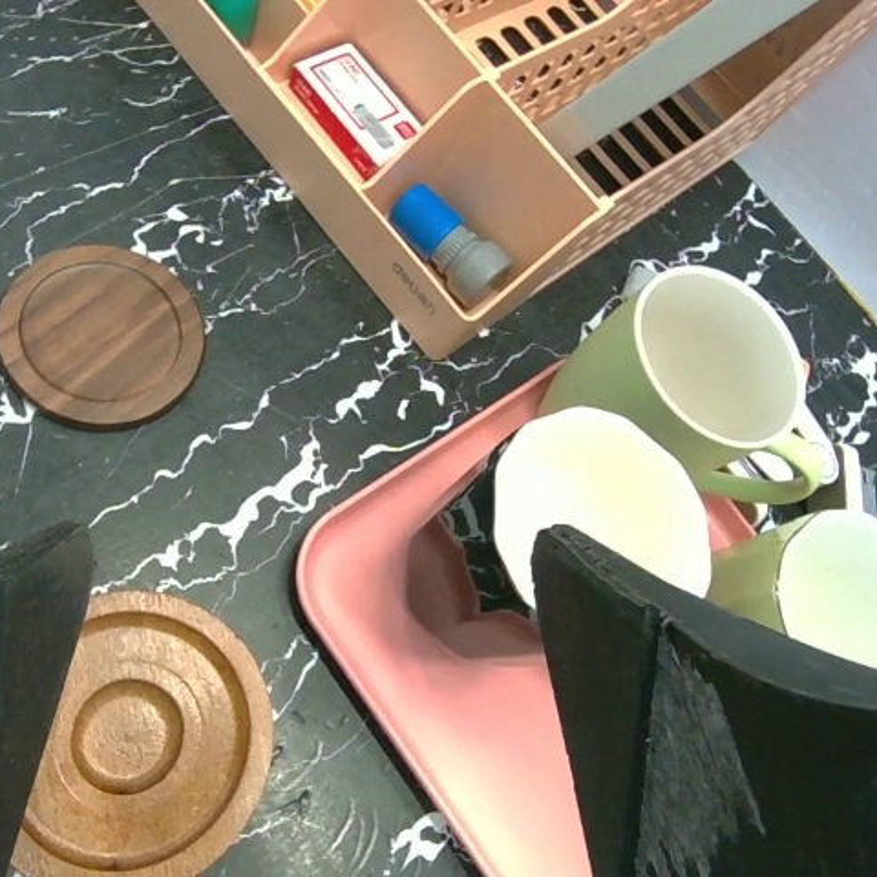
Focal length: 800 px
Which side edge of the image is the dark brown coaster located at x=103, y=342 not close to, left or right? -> Right
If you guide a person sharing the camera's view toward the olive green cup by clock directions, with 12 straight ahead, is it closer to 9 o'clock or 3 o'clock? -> 3 o'clock
